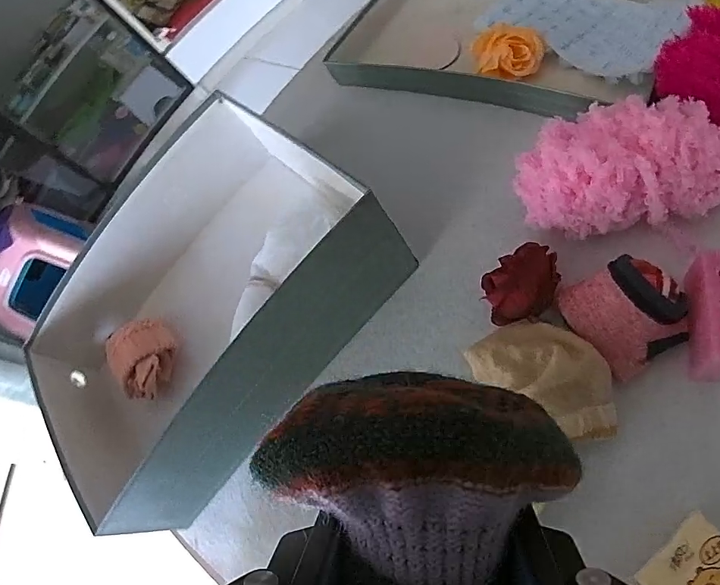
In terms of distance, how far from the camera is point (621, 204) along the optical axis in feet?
0.784

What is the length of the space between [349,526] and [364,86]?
16.39 inches

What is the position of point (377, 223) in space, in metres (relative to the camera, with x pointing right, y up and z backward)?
(0.009, 0.040, -0.273)

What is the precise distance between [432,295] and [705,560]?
24.7cm

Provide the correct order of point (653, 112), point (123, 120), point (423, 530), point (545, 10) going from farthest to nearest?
point (123, 120)
point (545, 10)
point (653, 112)
point (423, 530)

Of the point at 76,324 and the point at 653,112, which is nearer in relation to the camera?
the point at 653,112

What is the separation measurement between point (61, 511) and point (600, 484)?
165.8cm

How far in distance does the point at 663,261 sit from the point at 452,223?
15.2 cm

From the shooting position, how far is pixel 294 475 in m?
0.084

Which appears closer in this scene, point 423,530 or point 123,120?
point 423,530

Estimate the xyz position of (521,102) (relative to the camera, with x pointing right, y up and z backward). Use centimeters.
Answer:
(12.2, 15.7, -33.8)

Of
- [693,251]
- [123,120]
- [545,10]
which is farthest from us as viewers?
[123,120]

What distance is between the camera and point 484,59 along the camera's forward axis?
0.345m

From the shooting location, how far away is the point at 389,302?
331mm

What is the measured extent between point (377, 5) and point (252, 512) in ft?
1.644

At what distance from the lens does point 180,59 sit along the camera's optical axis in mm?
1397

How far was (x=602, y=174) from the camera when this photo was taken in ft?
0.767

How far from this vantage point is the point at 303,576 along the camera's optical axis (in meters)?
0.074

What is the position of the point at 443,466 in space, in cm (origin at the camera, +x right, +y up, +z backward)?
(1.4, -2.9, -7.4)

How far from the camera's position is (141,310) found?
0.435 m

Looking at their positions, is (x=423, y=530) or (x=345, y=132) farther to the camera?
(x=345, y=132)

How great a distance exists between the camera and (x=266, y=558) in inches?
11.80

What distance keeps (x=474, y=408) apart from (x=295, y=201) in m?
0.343
